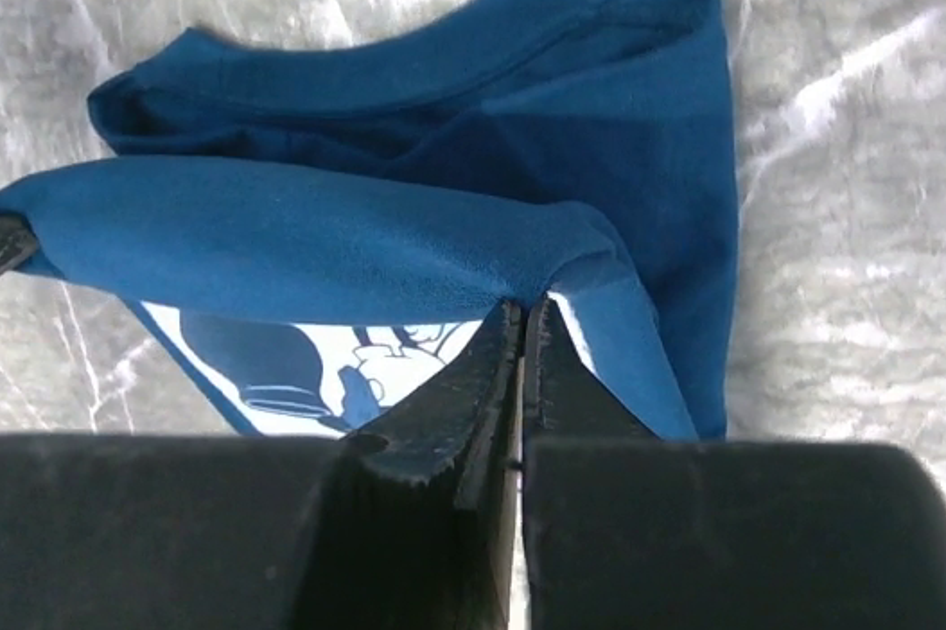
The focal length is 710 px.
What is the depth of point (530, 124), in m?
0.225
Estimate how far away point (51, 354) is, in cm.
40.6
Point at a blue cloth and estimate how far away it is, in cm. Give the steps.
Position in the image: (528, 146)
Opposite edges: (4, 188), (735, 200)
Apparent span = √((735 − 4)² + (200 − 188)²) = 731 px
True span ≈ 24.9 cm
Distance from the camera = focal length × true span ÷ apparent span = 710 × 24.9 ÷ 731 = 24.2 cm
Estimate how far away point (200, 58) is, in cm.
25.8
